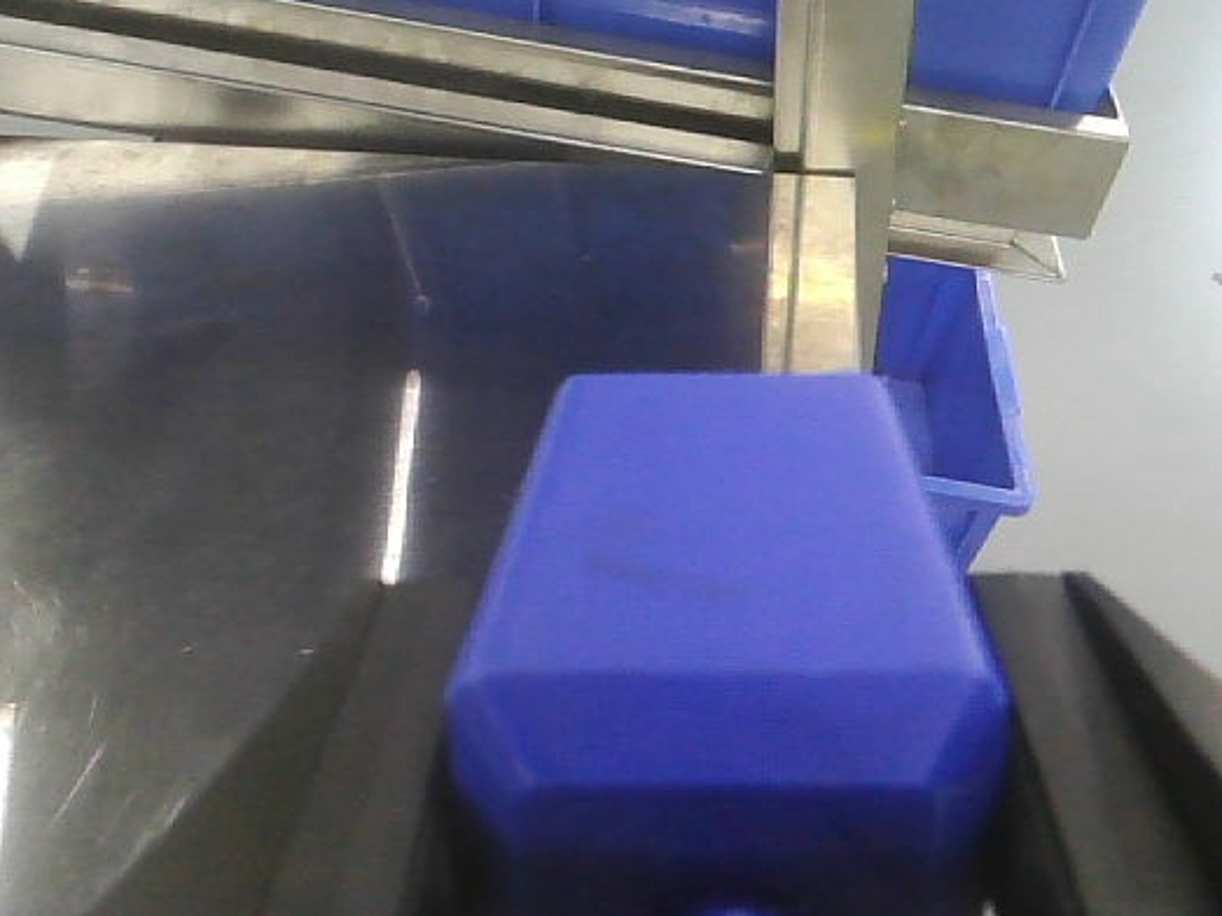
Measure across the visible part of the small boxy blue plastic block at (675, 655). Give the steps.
Real size ~ 4.2 cm
Edges: (461, 657), (989, 653)
Apparent size = sqrt((989 - 461)**2 + (657 - 653)**2) = 528 px
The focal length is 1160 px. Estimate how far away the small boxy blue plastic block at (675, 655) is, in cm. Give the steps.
Depth = focal length * real size / apparent size = 1160 * 4.2 / 528 = 9.2 cm
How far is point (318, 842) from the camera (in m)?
0.075
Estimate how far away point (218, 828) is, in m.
0.077
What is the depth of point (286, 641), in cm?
38.0
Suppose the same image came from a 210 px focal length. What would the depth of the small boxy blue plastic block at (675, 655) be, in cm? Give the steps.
Depth = focal length * real size / apparent size = 210 * 4.2 / 528 = 1.7 cm
